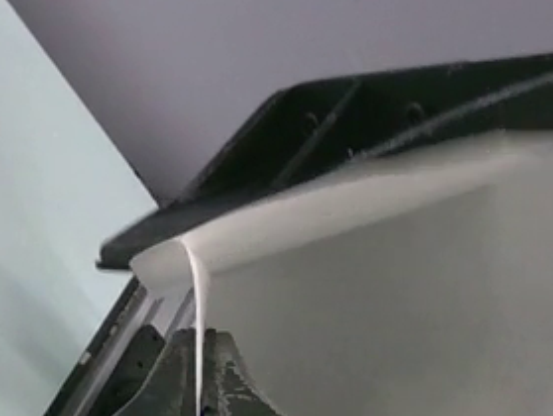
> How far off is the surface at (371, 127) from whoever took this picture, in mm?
195 mm
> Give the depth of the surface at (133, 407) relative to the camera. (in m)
0.101 m
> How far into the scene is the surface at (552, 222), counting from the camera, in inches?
6.3 in
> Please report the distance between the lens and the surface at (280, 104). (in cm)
20.8 cm
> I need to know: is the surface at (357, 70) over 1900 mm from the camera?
No
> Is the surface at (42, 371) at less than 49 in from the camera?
Yes
